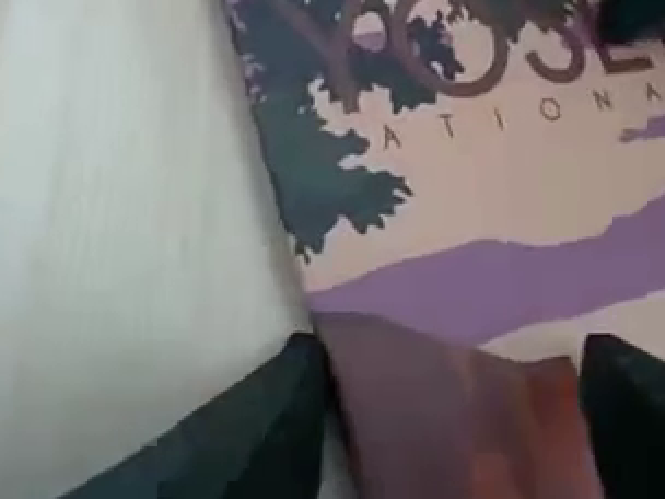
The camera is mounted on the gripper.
Please report the distance between the lens and the point at (379, 408). (Unit: cm)
9.8 cm.

More than 5.1 cm between the camera and the point at (386, 316)? (Y/N)
Y.

Estimate the camera's range to the point at (178, 117). (Unit: cm)
10.1 cm.

The point at (550, 346) is how far from the camera? (Unit: cm)
10.6 cm.

Guess how far the point at (558, 360) is from the lens. (Unit: cm)
10.6 cm.

